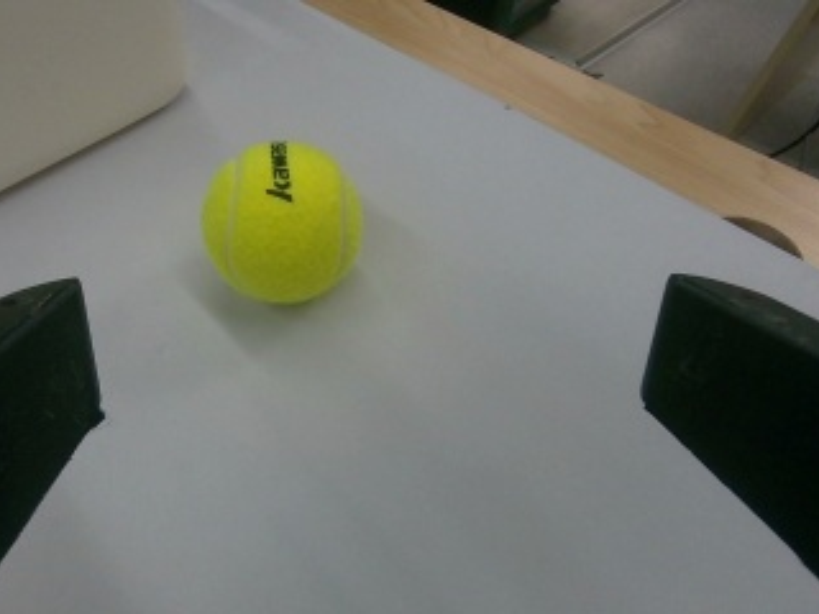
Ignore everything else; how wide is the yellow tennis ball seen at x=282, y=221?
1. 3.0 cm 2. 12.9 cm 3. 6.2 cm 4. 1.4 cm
3.
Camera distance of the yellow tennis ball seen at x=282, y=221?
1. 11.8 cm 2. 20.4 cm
2.
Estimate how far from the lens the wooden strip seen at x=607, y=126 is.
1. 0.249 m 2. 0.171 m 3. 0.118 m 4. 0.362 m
4.
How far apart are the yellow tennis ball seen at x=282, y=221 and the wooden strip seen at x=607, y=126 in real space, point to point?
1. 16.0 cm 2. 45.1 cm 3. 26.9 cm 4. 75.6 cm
3.
